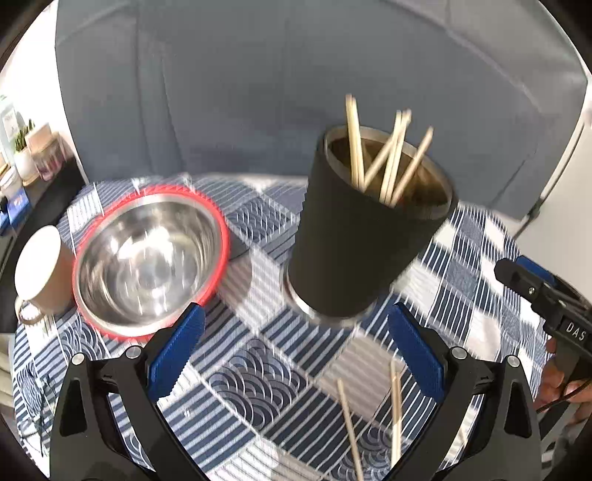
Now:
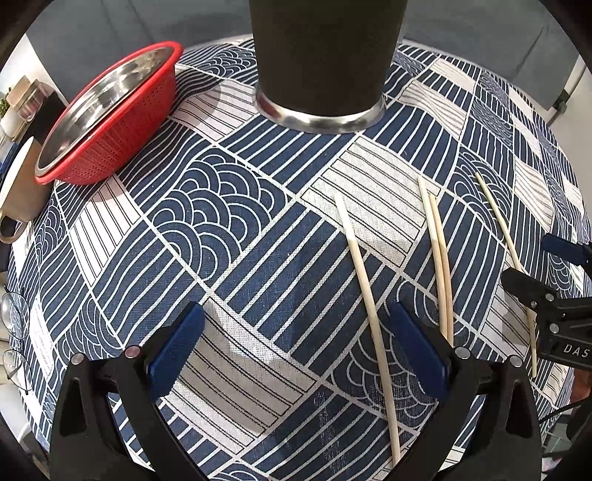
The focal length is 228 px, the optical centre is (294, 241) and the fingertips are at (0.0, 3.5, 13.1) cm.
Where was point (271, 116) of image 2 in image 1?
[294, 306]
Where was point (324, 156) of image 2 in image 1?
[332, 351]
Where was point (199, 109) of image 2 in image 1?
[236, 287]
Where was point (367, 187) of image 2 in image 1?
[357, 373]
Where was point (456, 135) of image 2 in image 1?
[426, 312]
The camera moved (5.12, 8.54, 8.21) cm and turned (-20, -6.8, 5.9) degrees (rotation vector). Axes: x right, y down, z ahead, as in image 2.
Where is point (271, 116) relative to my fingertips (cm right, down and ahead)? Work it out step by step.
In image 1: (294, 306)
Lens distortion: too large to triangulate
Estimated depth ≈ 15.7 cm
Right of the camera ≈ -1.8 cm
Down from the camera ≈ -9.7 cm
Offset = (right, down, depth) - fingertips = (-1.8, -9.7, 15.7) - (0.0, 3.5, 13.1) = (-1.8, -13.2, 2.6) cm
Would the fingertips close on that exact spot? no
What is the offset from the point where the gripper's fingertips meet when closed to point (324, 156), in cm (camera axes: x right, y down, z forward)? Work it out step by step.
In image 1: (332, 351)
Lens distortion: too large to triangulate
Estimated depth ≈ 14.5 cm
Right of the camera ≈ 2.0 cm
Down from the camera ≈ -5.7 cm
Offset = (right, down, depth) - fingertips = (2.0, -5.7, 14.5) - (0.0, 3.5, 13.1) = (2.0, -9.2, 1.4) cm
Would the fingertips close on that exact spot? no
